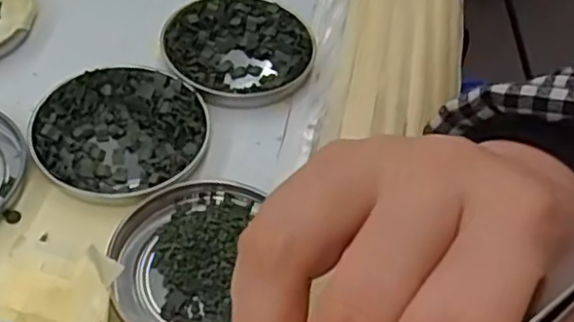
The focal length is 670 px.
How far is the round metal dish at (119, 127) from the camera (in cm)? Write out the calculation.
Endpoints: (28, 135), (209, 135)
Real size: about 8.3 cm
Apparent size = 209 - 28 = 181 px
Distance from the camera = focal length * real size / apparent size = 670 * 8.3 / 181 = 30.7 cm
